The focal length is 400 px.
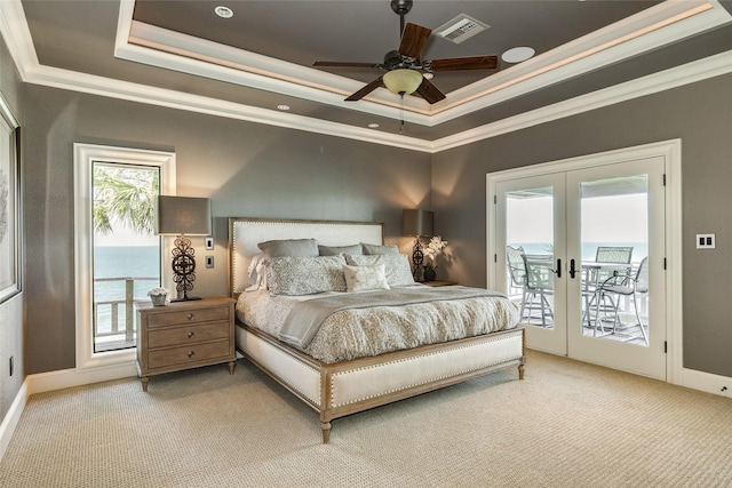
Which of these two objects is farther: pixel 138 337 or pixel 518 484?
pixel 138 337

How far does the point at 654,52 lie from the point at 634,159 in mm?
1011

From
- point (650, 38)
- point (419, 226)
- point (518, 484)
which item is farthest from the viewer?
point (419, 226)

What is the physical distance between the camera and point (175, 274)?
404 centimetres

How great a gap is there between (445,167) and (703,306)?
3.41 m

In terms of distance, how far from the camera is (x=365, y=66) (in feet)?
9.37

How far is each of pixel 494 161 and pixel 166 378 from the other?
444 centimetres

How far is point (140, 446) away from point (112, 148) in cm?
265

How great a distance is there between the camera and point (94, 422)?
2875 mm

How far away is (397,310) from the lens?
3.04 m

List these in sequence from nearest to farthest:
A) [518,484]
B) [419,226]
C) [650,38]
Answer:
[518,484] → [650,38] → [419,226]

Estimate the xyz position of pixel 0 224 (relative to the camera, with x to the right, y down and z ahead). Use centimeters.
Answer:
(-233, -12, 258)

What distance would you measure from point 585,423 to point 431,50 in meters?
3.30

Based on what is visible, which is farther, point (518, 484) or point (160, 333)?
point (160, 333)

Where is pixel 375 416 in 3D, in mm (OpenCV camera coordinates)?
(72, 1270, 2977)

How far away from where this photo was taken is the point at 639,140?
3.82 meters

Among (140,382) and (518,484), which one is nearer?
(518,484)

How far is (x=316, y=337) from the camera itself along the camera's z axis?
2.75 meters

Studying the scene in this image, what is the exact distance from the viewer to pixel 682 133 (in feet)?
11.6

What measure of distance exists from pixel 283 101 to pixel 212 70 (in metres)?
0.79

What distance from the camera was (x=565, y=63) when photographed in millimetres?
3701

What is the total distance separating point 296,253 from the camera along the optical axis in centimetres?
426

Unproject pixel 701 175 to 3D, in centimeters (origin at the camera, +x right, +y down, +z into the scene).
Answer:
(285, -58, 344)
